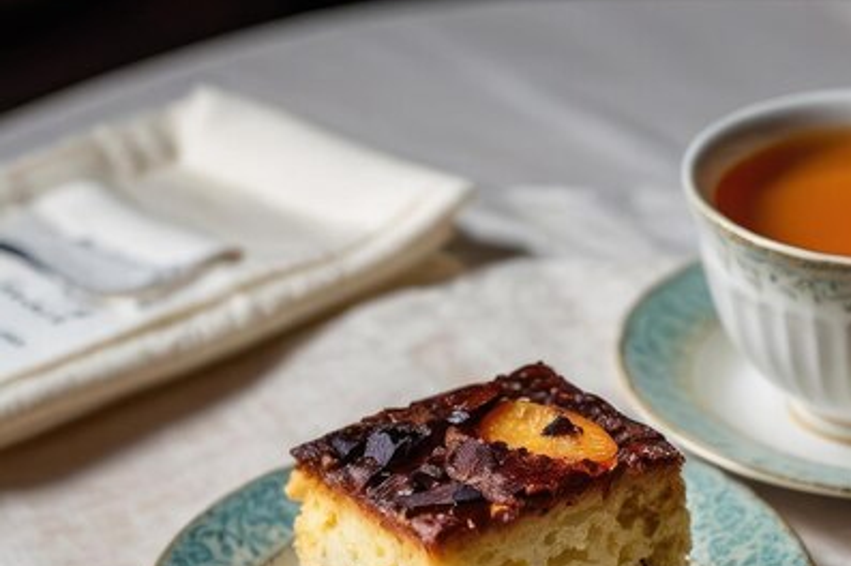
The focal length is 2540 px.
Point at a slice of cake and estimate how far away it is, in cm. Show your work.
Position in the image: (489, 537)
Endpoints: (301, 562), (687, 511)
Apparent size = √((687 − 301)² + (562 − 511)²) = 389 px
Real size ≈ 9.1 cm
Distance from the camera = focal length × real size ÷ apparent size = 2540 × 9.1 ÷ 389 = 59.4 cm
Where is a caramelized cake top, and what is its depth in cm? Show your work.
Position in the image: (472, 464)
Endpoints: (305, 472), (669, 442)
Apparent size = √((669 − 305)² + (472 − 442)²) = 365 px
Real size ≈ 8.5 cm
Distance from the camera = focal length × real size ÷ apparent size = 2540 × 8.5 ÷ 365 = 59.2 cm
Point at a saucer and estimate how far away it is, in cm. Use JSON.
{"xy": [817, 464], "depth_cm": 66.1}
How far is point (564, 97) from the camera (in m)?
0.911
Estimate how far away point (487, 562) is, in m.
0.582
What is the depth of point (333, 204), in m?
0.807
